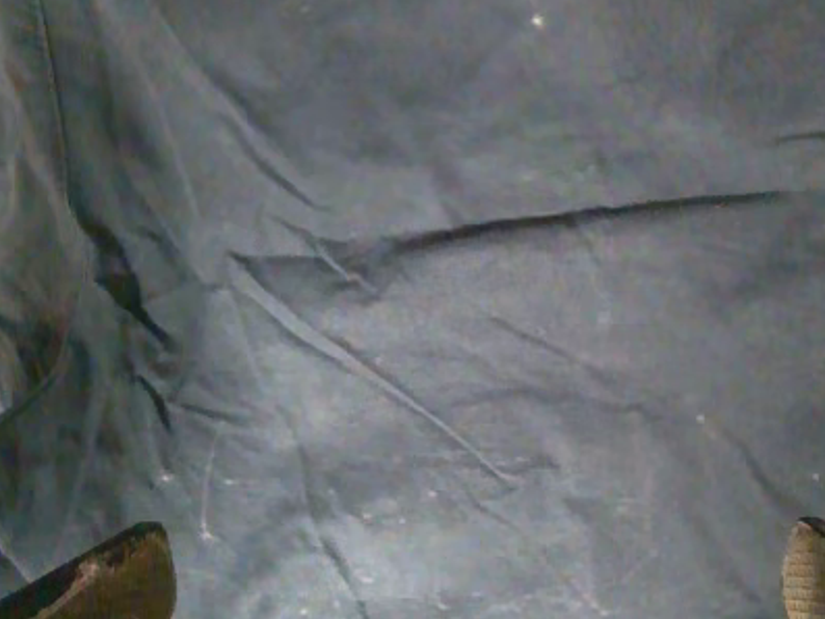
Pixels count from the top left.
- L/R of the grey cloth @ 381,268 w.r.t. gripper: left
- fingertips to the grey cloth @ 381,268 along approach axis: 146 millimeters
